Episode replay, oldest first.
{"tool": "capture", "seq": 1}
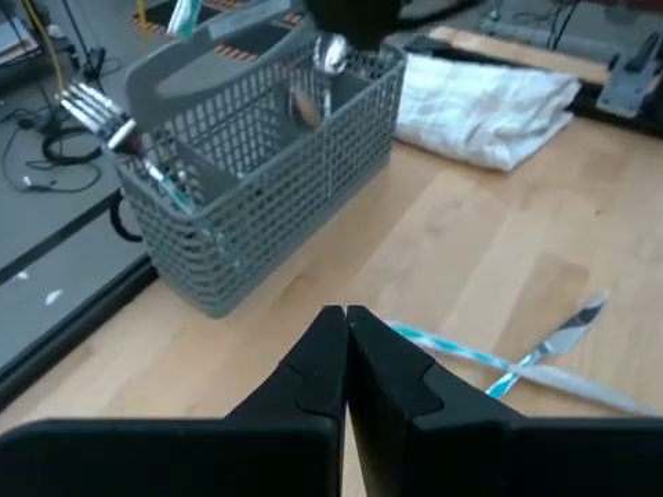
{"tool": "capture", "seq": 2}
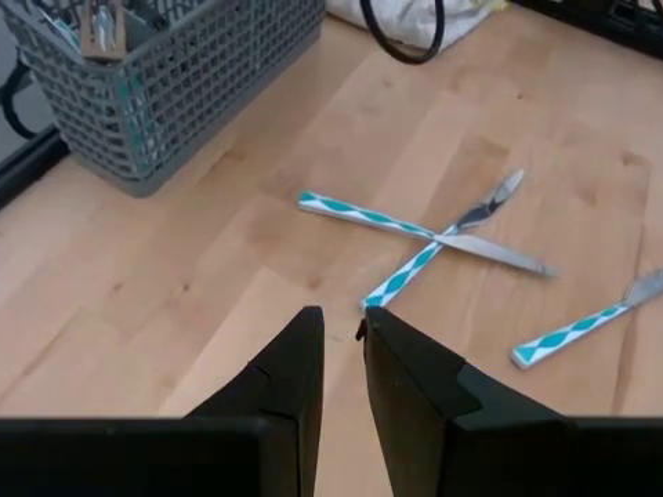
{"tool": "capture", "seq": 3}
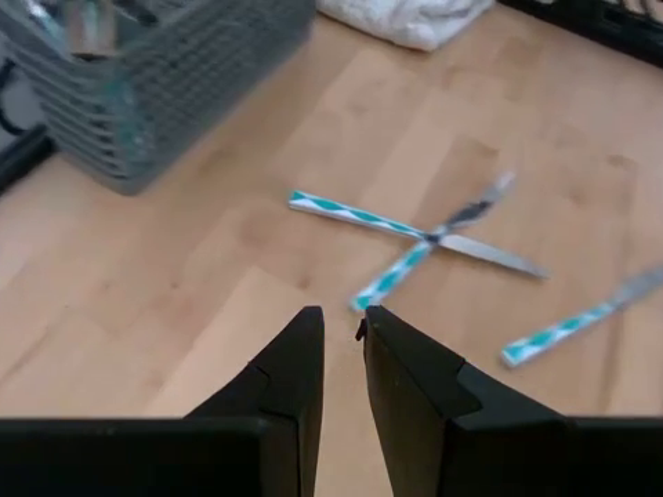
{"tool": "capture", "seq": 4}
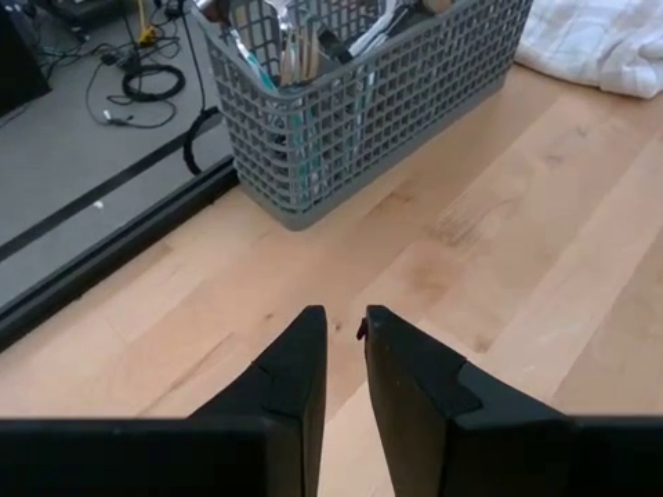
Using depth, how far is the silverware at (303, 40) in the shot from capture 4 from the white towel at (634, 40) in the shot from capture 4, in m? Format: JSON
{"answer_m": 0.404}
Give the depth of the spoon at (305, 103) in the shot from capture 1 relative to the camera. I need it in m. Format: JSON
{"answer_m": 0.360}
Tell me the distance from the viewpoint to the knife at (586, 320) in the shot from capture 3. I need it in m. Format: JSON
{"answer_m": 0.374}
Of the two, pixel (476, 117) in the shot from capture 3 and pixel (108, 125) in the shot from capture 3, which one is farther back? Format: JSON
{"answer": "pixel (476, 117) in the shot from capture 3"}
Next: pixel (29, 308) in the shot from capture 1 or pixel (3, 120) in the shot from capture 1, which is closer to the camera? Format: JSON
{"answer": "pixel (29, 308) in the shot from capture 1"}
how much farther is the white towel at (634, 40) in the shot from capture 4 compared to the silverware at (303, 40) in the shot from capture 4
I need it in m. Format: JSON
{"answer_m": 0.222}
